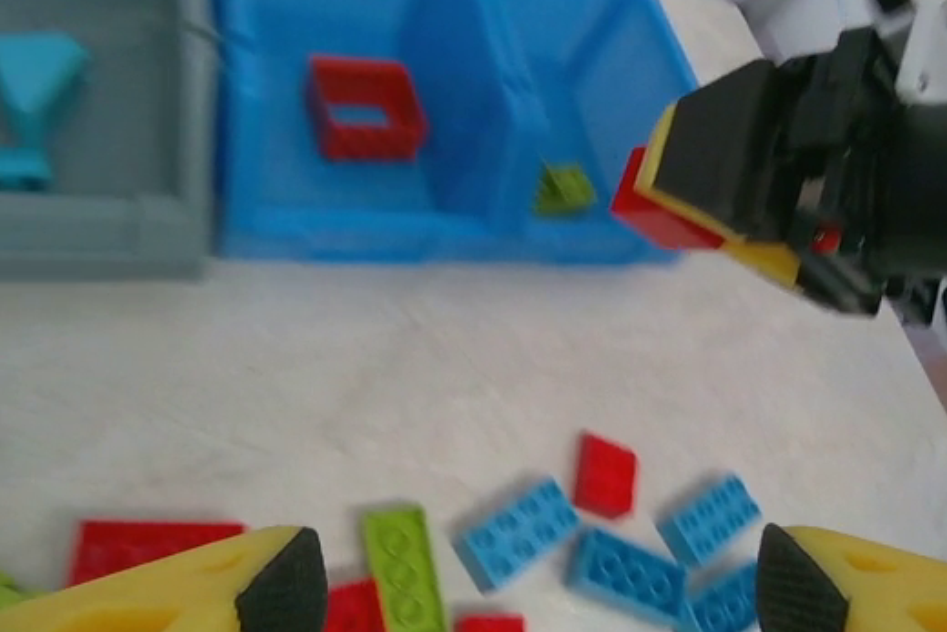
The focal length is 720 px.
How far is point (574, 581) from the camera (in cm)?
37.5
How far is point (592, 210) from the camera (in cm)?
54.0
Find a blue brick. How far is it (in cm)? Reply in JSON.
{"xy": [516, 538], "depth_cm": 36.6}
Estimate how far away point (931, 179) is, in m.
0.210
